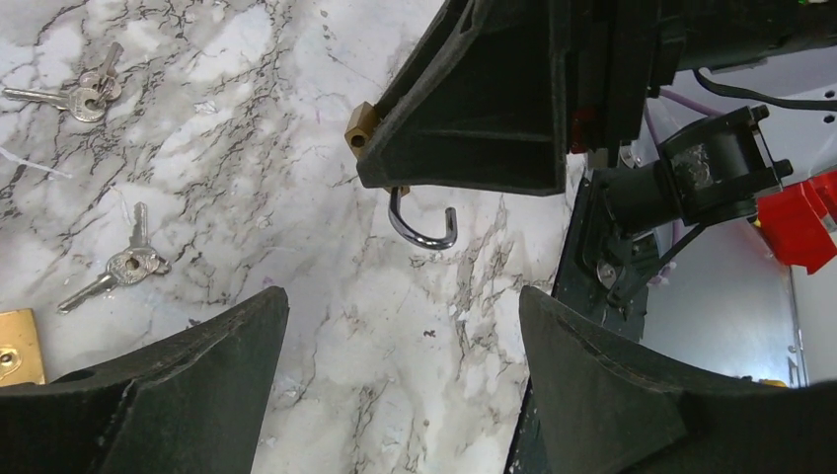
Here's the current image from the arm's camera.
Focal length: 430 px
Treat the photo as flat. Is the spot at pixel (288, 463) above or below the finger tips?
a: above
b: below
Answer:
b
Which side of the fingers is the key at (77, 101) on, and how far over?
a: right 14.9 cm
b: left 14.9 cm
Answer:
b
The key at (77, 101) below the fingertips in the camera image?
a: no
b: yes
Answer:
a
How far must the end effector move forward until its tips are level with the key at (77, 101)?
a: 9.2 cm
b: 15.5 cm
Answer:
a
